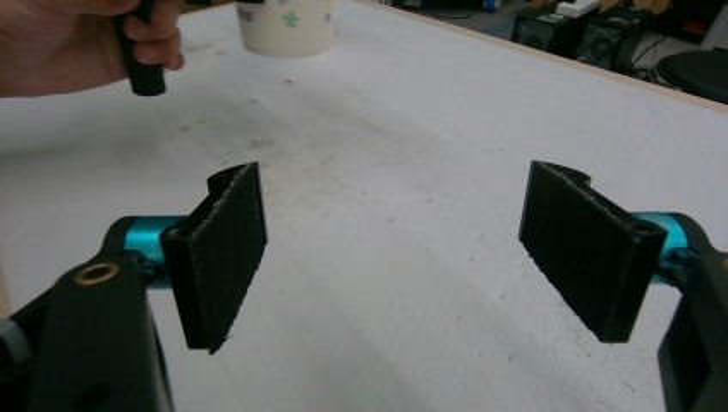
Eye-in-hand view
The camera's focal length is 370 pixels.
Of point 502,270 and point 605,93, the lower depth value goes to point 502,270.
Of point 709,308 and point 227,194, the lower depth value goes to point 709,308.
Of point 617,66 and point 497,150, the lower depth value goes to point 497,150.
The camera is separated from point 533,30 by 55.3 inches.
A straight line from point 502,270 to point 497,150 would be 4.7 inches long.
